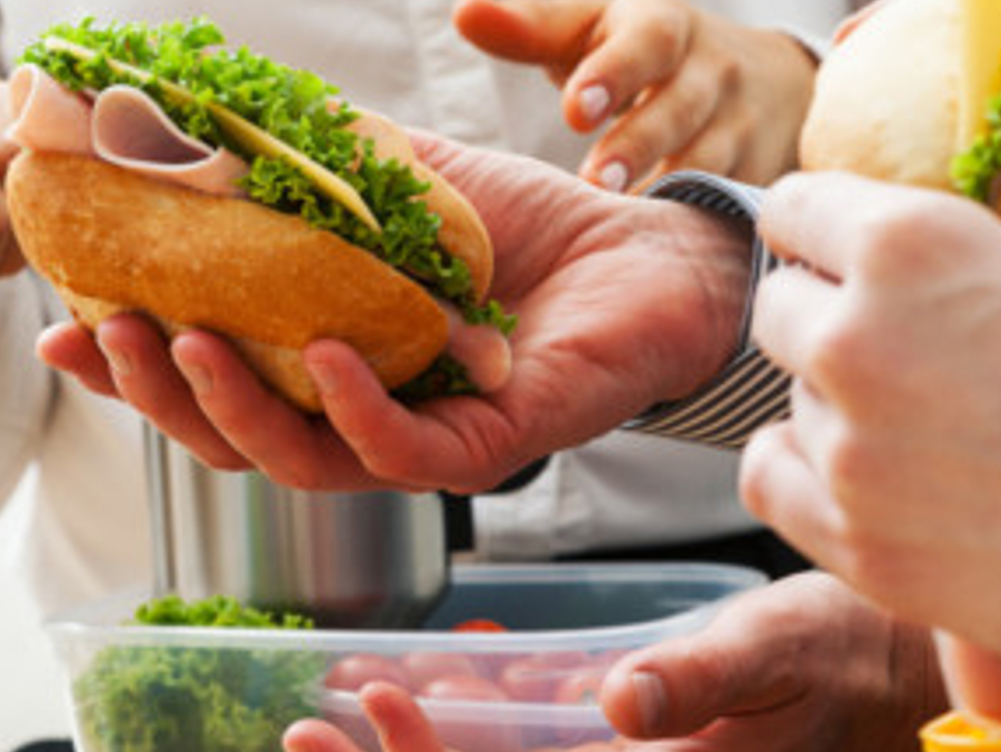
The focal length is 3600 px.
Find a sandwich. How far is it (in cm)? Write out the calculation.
Position in the image: (246, 211)
Endpoints: (12, 92), (505, 341)
Size in the image = sqrt((505 - 12)**2 + (341 - 92)**2) = 552 px
Actual size ~ 14.2 cm
Distance from the camera = focal length * actual size / size in the image = 3600 * 14.2 / 552 = 92.6 cm
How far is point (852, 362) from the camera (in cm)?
75.7
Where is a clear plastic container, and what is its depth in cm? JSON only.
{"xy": [260, 683], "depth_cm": 103.7}
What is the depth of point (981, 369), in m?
0.749
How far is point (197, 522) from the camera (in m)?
1.123
